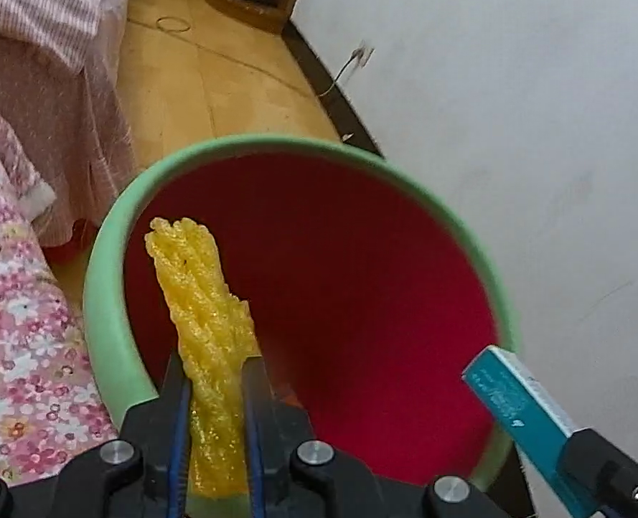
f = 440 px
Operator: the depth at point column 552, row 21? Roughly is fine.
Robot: approx. 82 cm
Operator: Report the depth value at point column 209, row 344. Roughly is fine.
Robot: approx. 11 cm
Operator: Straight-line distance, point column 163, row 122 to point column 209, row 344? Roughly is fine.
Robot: approx. 128 cm
